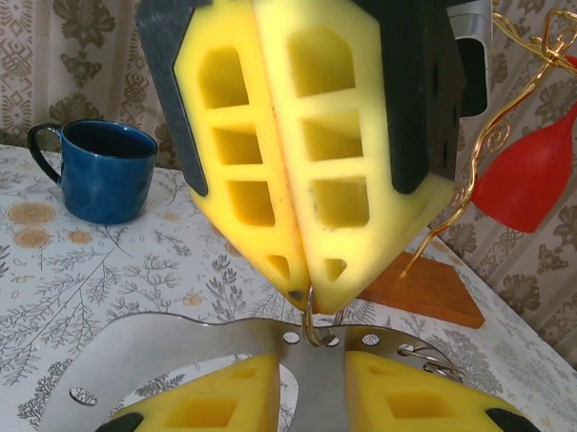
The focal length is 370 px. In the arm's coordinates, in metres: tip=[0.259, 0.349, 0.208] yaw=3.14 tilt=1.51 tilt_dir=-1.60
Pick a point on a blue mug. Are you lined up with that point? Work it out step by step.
Blue mug: at (109, 156)
Going straight down, the gripper lands at: (312, 370)
Offset right in the image: about -0.162 m
Offset up in the image: about 0.281 m
Image right, in the arm's axes = (cos(yaw), sin(yaw)) = (cos(3.14), sin(3.14)) = (-1.000, 0.002)
Image up, in the arm's axes = (-sin(yaw), cos(yaw)) = (-0.002, -1.000)
Move = offset right * image right + offset up * image up = -0.162 * (-1.000, 0.002) + 0.281 * (-0.002, -1.000) = (0.161, -0.281) m
Goal = tip + move = (0.259, 0.349) + (0.161, -0.281) = (0.420, 0.068) m
Length of the move = sqrt(0.161^2 + (-0.281)^2) = 0.324 m
Lined up (within 0.02 m)? 0.324 >= 0.02, so no
